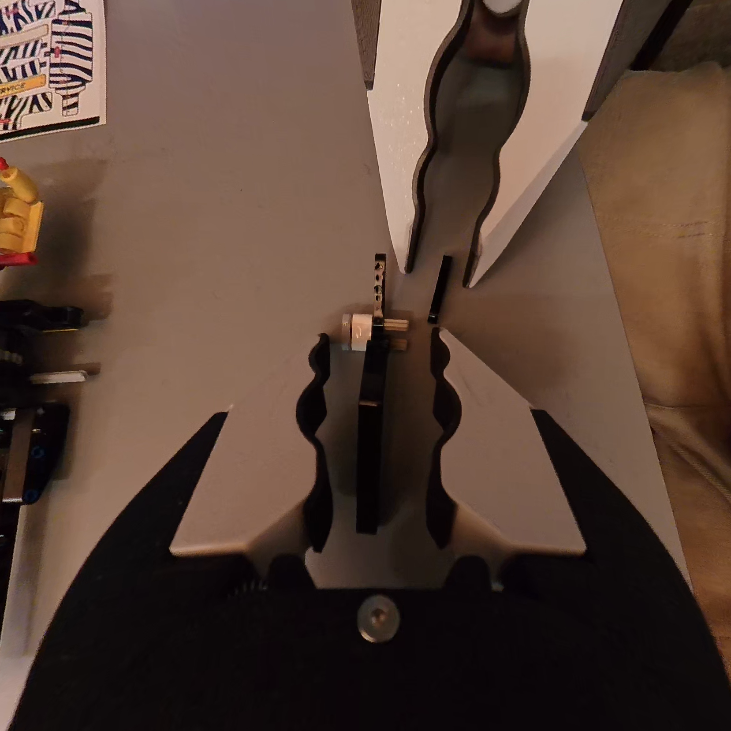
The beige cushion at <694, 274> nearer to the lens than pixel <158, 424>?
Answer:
No
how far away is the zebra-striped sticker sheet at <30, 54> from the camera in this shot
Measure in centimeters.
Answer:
21.6 cm
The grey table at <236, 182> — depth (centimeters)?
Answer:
18.2 cm
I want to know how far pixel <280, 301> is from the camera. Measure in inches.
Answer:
6.5 in
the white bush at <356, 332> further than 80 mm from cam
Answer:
Yes
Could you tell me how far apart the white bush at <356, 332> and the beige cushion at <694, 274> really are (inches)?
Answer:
7.4 in
